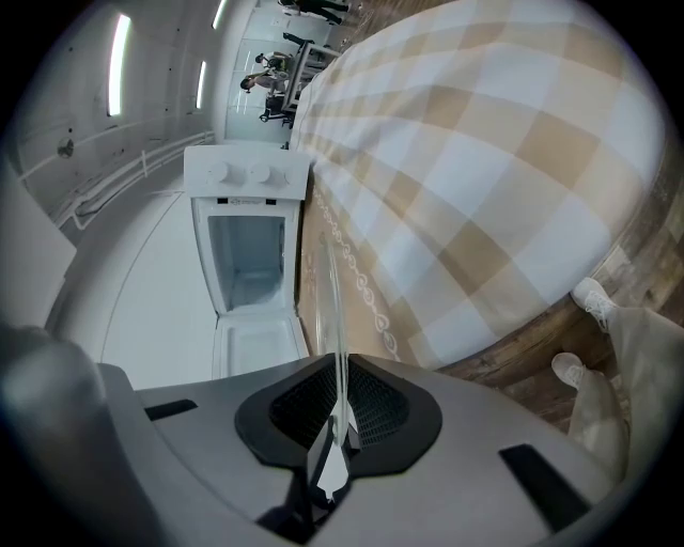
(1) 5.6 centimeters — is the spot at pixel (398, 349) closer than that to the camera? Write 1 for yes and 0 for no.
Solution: 0
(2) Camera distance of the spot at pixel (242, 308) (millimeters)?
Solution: about 439 millimeters
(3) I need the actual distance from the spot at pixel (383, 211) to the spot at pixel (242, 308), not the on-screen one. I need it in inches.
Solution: about 19.0 inches
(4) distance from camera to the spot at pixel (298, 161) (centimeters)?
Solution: about 26.9 centimeters
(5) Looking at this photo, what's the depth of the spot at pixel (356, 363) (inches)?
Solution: about 3.6 inches
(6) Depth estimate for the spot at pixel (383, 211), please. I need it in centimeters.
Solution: about 13.3 centimeters
